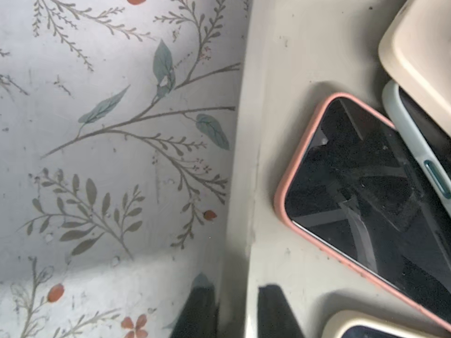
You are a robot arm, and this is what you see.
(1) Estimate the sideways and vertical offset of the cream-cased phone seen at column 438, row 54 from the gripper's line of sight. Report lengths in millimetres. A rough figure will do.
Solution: 105 mm right; 46 mm up
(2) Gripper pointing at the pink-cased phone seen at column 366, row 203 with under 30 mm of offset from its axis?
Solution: no
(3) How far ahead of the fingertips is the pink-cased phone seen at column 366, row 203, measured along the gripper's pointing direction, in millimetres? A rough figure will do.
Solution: roughly 61 mm
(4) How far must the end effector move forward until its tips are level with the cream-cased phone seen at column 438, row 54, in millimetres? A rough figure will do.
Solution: roughly 94 mm
